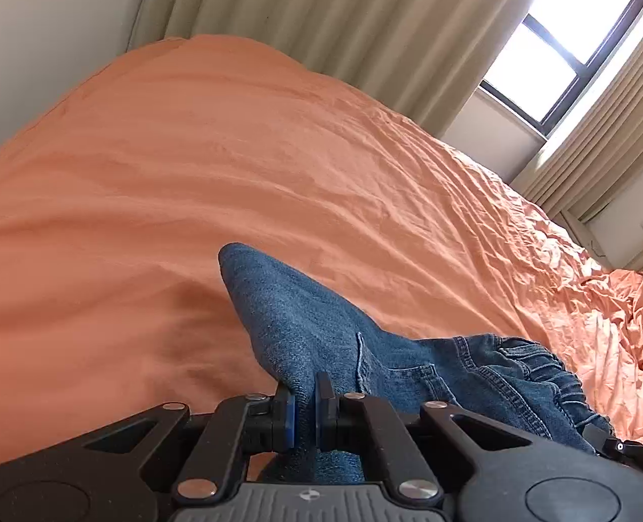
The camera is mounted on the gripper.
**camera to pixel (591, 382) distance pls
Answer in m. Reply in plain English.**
The depth of pixel (591, 382) is 0.563 m.

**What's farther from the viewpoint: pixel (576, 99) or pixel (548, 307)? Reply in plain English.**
Of pixel (576, 99) and pixel (548, 307), the camera is farther from pixel (576, 99).

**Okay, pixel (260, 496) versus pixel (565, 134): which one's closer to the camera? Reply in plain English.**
Looking at pixel (260, 496) and pixel (565, 134), what sits nearer the lens is pixel (260, 496).

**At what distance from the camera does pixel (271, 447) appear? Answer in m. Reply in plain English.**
Pixel (271, 447) sits 0.095 m from the camera.

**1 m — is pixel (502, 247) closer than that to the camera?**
yes

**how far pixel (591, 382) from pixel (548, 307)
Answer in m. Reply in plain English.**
Pixel (591, 382) and pixel (548, 307) are 0.184 m apart.

